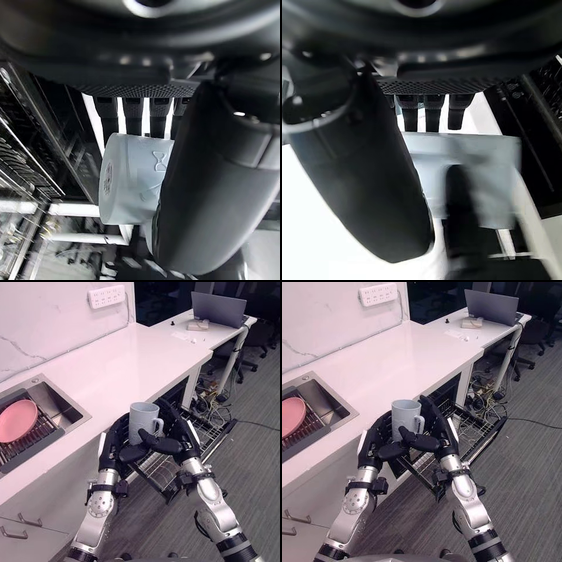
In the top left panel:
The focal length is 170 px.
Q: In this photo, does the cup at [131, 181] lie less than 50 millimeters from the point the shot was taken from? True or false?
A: false
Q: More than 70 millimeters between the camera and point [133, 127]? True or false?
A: true
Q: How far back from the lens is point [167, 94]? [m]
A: 0.082 meters
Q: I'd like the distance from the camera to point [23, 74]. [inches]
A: 10.5 inches
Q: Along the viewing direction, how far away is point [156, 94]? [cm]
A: 8.2 centimeters
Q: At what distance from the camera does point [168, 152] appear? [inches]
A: 4.6 inches
